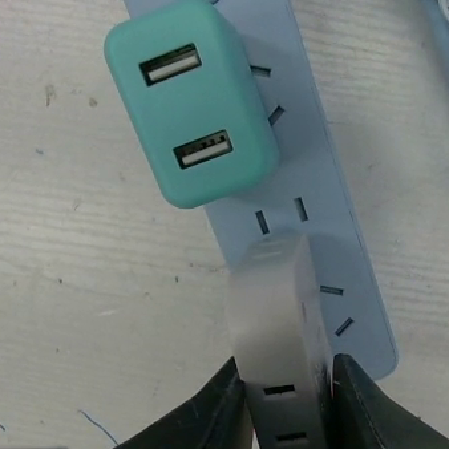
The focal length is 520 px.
Input: If this photo were rotated 90 degrees clockwise, would the power strip end up above or below the teal adapter?
Output: below
Input: Would denying that the teal adapter is to the right of the power strip be a mistake?
Output: no
Input: Someone says the teal adapter is nearer to the camera than the power strip. Are they right?
Output: yes
